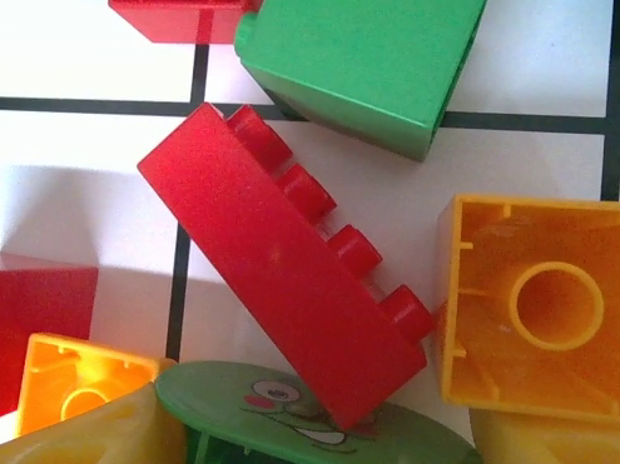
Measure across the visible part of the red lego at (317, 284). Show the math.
Physical size ≈ 6.2 cm
Opposite edges: (187, 118), (397, 386)
Apparent size = √((397 - 187)² + (386 - 118)²) = 340 px
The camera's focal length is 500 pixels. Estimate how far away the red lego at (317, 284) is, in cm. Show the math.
Distance = focal length × physical size / apparent size = 500 × 6.2 / 340 = 9.1 cm
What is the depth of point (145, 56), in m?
0.131
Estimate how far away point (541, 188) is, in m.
0.112
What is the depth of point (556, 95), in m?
0.112
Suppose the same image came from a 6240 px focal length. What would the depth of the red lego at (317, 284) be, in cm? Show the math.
Distance = focal length × physical size / apparent size = 6240 × 6.2 / 340 = 113.8 cm
